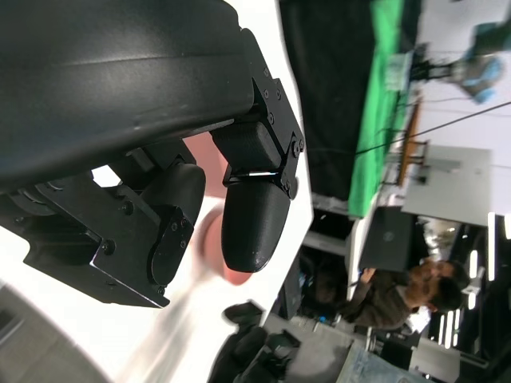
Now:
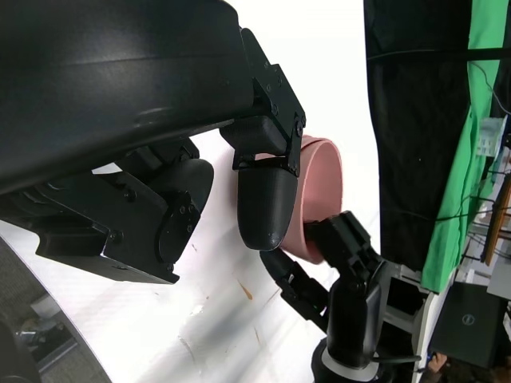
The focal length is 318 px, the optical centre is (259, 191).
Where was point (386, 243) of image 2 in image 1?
[316, 180]
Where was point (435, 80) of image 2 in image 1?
[345, 20]
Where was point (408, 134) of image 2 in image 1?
[325, 75]
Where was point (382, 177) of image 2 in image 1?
[307, 119]
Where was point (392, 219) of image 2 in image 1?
[319, 157]
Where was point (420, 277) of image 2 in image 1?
[347, 206]
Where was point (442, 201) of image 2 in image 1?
[359, 136]
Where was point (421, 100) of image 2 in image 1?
[335, 41]
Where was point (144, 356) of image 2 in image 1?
[96, 309]
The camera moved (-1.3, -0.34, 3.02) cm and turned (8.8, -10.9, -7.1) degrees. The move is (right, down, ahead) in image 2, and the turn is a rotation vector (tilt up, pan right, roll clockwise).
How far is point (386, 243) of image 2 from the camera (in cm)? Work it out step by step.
In image 1: (316, 180)
Lens distortion: small
Corrected for the turn = (316, 180) rotated by (-8.8, 10.9, 7.1) degrees = (380, 241)
Disparity in x = 380 - 386 = -6 px, too small to triangulate
Depth ≈ 109.5 cm
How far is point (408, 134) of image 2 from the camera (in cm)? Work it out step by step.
In image 1: (325, 75)
Lens distortion: small
Corrected for the turn = (325, 75) rotated by (-8.8, 10.9, 7.1) degrees = (399, 135)
Disparity in x = 399 - 408 = -9 px, too small to triangulate
Depth ≈ 86.4 cm
